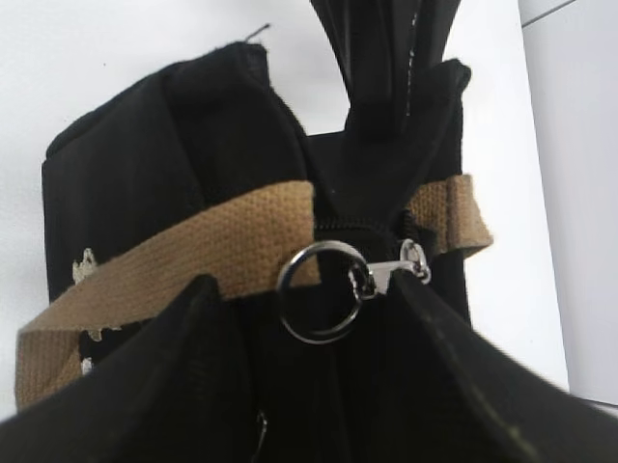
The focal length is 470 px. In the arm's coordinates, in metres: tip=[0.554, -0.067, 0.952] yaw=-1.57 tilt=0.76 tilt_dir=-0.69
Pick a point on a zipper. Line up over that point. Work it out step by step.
Zipper: at (348, 227)
Going straight down, the gripper lands at: (306, 313)
Error right in the picture ≈ 0.008 m
Error up in the picture ≈ 0.022 m
Picture right, in the arm's axes = (cos(yaw), sin(yaw)) = (cos(-1.57), sin(-1.57)) = (0.001, -1.000)
Picture up, in the arm's axes = (-sin(yaw), cos(yaw)) = (1.000, 0.001)
Move = error right × picture right + error up × picture up = 0.008 × (0.001, -1.000) + 0.022 × (1.000, 0.001) = (0.022, -0.008) m
Goal = tip + move = (0.554, -0.067) + (0.022, -0.008) = (0.576, -0.075) m
Distance to move = √(0.022² + (-0.008)²) = 0.023 m
Lined up to begin with (within 0.02 m)? 0.023 ≥ 0.02, so no
